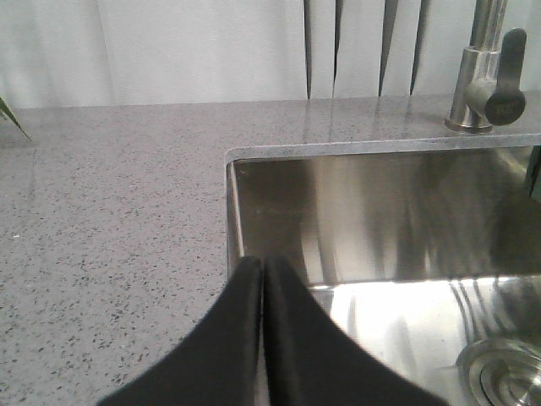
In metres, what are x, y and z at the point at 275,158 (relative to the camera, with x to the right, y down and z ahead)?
(0.018, -0.031, 0.461)

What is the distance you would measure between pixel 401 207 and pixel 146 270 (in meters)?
0.343

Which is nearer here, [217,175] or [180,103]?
[217,175]

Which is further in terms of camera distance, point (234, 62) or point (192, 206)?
point (234, 62)

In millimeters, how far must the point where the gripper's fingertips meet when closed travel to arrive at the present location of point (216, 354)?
51

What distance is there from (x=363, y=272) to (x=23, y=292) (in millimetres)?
409

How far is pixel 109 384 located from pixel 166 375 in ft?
0.569

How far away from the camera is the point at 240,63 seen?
59.3 centimetres

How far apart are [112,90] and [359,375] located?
603 millimetres

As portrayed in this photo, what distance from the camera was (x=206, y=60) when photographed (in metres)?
0.589

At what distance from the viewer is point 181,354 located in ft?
0.231

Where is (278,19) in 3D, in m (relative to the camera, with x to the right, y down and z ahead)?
(0.027, -0.228, 0.568)

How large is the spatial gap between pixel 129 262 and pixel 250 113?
32.4 cm

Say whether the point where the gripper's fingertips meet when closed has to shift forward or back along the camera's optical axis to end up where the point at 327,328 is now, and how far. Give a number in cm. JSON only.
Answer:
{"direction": "back", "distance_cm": 4.1}

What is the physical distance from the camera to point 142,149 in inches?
18.49

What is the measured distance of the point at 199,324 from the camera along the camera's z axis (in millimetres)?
82

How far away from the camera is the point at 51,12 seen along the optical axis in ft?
1.784

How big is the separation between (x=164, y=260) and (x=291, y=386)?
0.244 metres

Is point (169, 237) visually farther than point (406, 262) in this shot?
No

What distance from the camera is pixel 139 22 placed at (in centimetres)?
56.0

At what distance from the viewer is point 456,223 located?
1.767 feet

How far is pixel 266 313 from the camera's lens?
3.95 inches

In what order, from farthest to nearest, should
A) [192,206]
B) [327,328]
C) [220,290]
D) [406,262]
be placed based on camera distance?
[406,262] → [192,206] → [220,290] → [327,328]

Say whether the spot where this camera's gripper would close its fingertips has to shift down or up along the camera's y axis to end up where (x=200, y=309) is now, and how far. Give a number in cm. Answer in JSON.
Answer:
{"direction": "down", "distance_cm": 4.5}

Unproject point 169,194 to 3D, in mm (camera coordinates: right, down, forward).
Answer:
(-81, 7, 377)

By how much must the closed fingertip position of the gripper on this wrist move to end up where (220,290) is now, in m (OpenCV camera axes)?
(-0.025, 0.037, 0.148)

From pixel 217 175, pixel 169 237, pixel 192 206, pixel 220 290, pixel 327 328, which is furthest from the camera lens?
pixel 217 175
